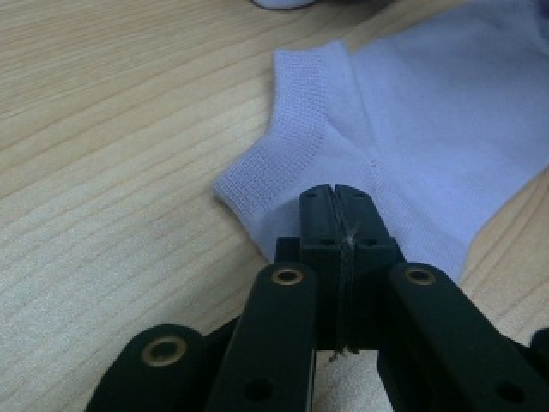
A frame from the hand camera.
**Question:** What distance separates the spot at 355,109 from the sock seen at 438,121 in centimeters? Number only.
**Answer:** 3

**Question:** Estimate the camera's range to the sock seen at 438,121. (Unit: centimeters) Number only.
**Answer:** 14

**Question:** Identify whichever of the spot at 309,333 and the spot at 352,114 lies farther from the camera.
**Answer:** spot at 352,114

